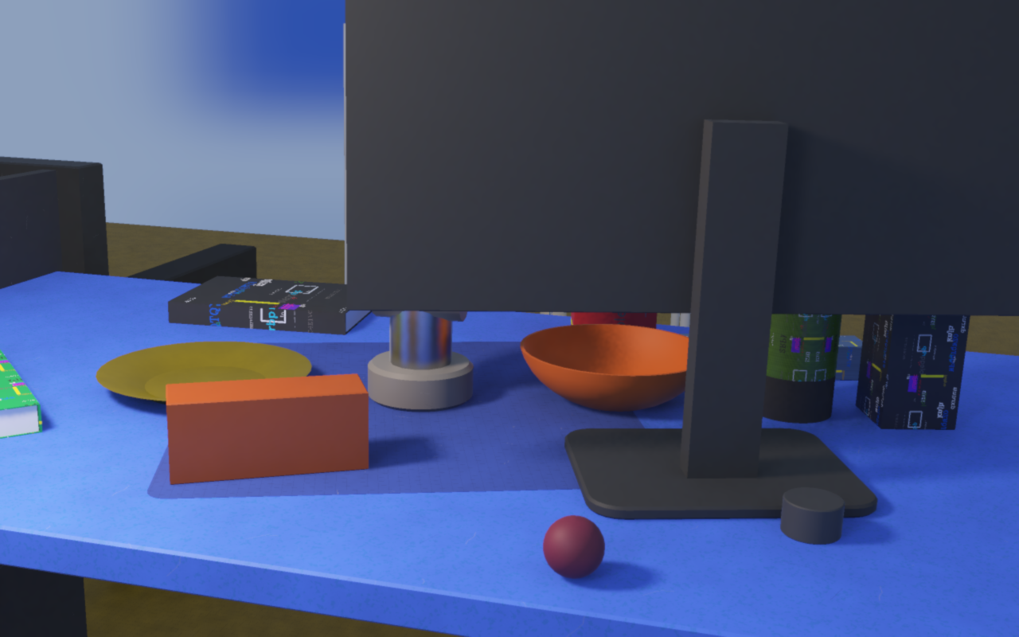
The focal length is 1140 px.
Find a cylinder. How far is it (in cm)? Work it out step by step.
Location: (812, 515)
Endpoints: (782, 512), (842, 519)
Span in the image = sqrt((842 - 782)^2 + (519 - 512)^2) = 60 px
Actual span: about 4.1 cm
Depth = focal length * actual span / span in the image = 1140 * 4.1 / 60 = 77.9 cm
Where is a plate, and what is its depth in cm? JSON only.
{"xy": [197, 366], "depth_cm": 113.8}
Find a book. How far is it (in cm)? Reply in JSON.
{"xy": [267, 306], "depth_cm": 130.2}
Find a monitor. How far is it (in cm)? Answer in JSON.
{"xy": [687, 194], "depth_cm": 84.6}
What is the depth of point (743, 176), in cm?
81.9
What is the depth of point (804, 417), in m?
1.037
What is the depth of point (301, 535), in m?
0.780
